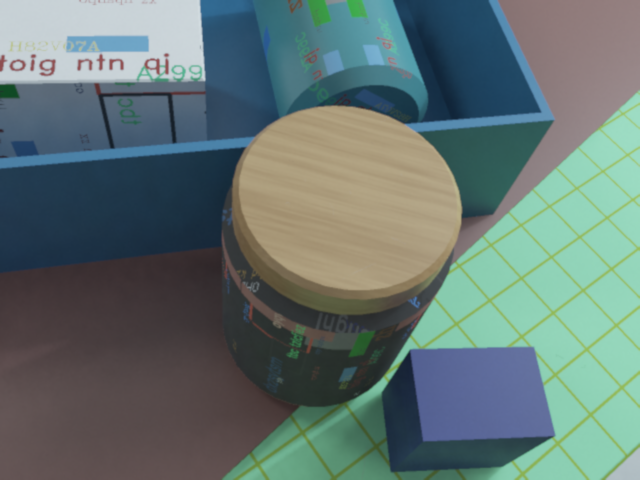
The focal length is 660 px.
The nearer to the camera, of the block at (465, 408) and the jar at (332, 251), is the jar.
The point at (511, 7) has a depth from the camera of 431 mm.
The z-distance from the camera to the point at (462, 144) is 283 mm.
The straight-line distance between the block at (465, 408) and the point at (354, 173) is 94 mm.
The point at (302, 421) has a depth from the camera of 282 mm.
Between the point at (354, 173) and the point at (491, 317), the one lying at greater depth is the point at (491, 317).
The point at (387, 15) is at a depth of 311 mm.
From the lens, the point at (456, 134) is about 275 mm away.
